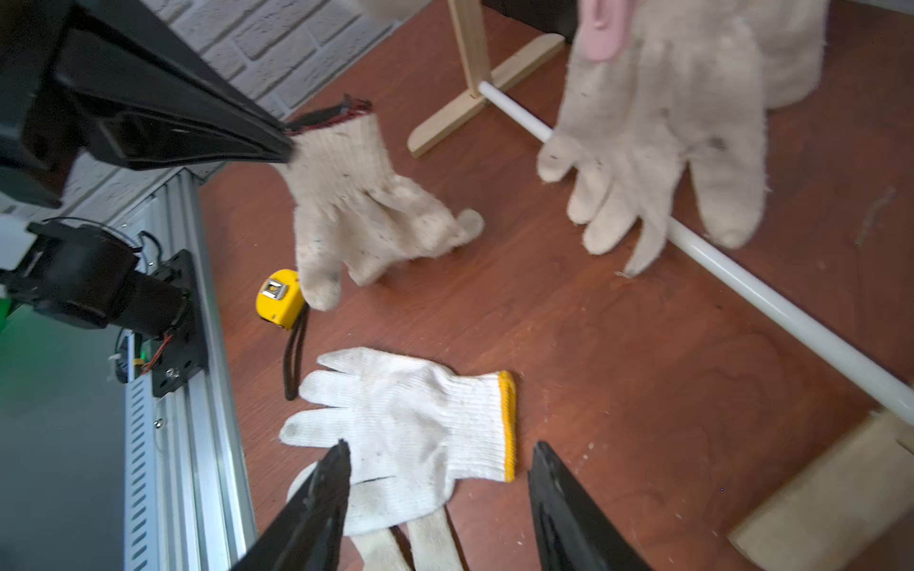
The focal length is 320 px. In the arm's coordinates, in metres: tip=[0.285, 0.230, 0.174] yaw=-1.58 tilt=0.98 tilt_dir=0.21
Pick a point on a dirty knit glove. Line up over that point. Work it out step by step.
Dirty knit glove: pixel (369, 221)
Spot straight below the gripper: (508, 462)
Offset right in the picture ≈ -0.076 m
Offset up in the picture ≈ 0.144 m
Picture right, in the arm's axes = (cos(yaw), sin(yaw)) = (cos(-1.58), sin(-1.58)) = (-0.009, -1.000)
Picture up, in the arm's axes = (-sin(yaw), cos(yaw)) = (1.000, -0.009)
Move = offset right * picture right + offset up * picture up = -0.076 * (-0.009, -1.000) + 0.144 * (1.000, -0.009) = (0.145, 0.075) m
Goal = tip + move = (0.285, 0.230) + (0.145, 0.075) = (0.430, 0.305) m
Length of the move = sqrt(0.145^2 + 0.075^2) = 0.163 m
Lined up to begin with (within 0.02 m)? 0.163 >= 0.02, so no
